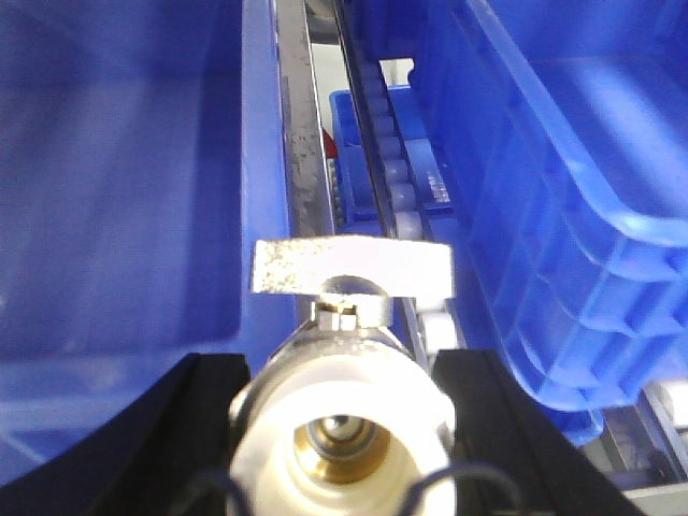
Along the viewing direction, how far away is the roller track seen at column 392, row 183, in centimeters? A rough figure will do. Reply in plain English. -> From where the picture was taken, the roller track seen at column 392, row 183 is about 51 cm away.
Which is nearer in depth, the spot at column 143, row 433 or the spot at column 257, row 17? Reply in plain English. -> Weighing the spot at column 143, row 433 against the spot at column 257, row 17 for camera distance, the nearer is the spot at column 143, row 433.
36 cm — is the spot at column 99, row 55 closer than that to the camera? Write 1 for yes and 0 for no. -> 0
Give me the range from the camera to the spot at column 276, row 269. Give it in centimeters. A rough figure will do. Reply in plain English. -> Judging by eye, the spot at column 276, row 269 is 12 cm from the camera.
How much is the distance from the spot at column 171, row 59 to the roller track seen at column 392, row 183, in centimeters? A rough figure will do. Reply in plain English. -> The estimated distance from the roller track seen at column 392, row 183 to the spot at column 171, row 59 is 26 cm.
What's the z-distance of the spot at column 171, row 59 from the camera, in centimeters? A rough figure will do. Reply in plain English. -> The spot at column 171, row 59 is at a depth of 55 cm.
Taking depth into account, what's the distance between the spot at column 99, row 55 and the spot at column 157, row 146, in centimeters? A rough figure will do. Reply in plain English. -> Straight-line distance, the spot at column 99, row 55 to the spot at column 157, row 146: 13 cm.
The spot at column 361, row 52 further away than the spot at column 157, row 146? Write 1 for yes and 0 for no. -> 1
